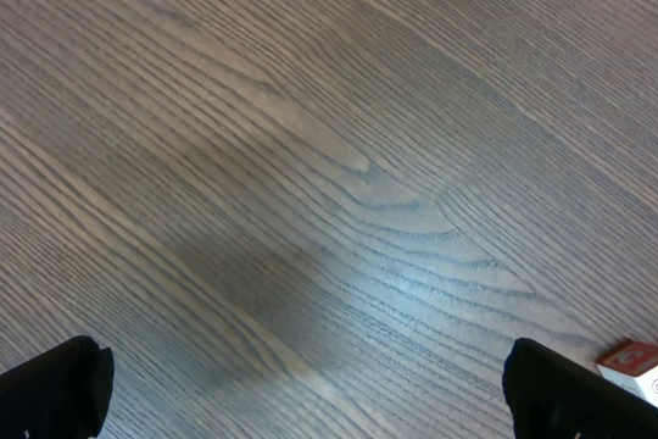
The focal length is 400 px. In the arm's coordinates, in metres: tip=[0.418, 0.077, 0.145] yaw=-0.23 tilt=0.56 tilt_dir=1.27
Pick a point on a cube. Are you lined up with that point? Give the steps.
Cube: pixel (640, 366)
Where the gripper would land: (281, 298)
Error right in the image ≈ 0.206 m
Error up in the image ≈ -0.034 m
Image right, in the arm's axes = (cos(yaw), sin(yaw)) = (cos(-0.23), sin(-0.23)) = (0.974, -0.228)
Image up, in the arm's axes = (-sin(yaw), cos(yaw)) = (0.228, 0.974)
Move = error right × image right + error up × image up = 0.206 × (0.974, -0.228) + (-0.034) × (0.228, 0.974) = (0.193, -0.080) m
New position = tip + move = (0.418, 0.077) + (0.193, -0.080) = (0.611, -0.003) m
Distance to move = √(0.193² + (-0.080)²) = 0.209 m
Lined up (within 0.02 m)? 0.209 ≥ 0.02, so no
